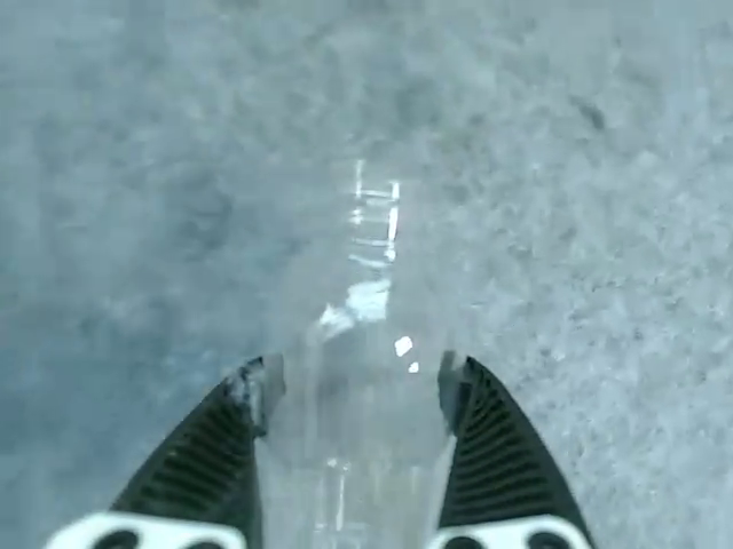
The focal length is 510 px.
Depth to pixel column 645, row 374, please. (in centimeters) 17.5
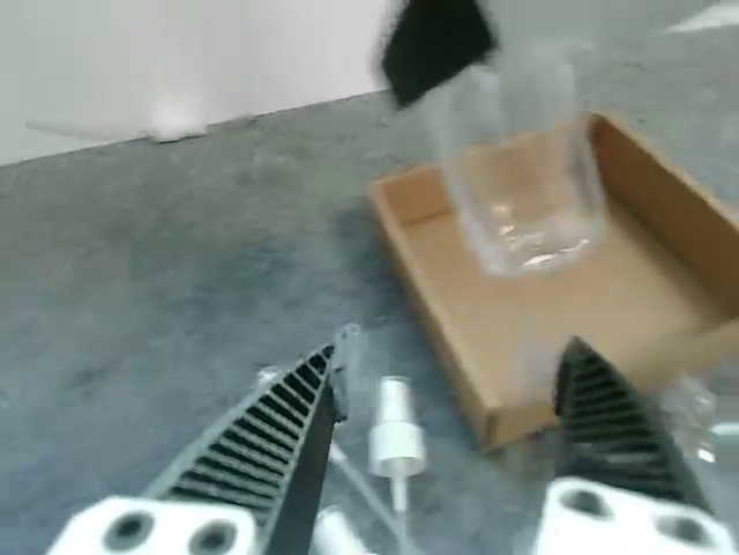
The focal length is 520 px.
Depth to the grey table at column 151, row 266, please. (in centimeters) 33.2
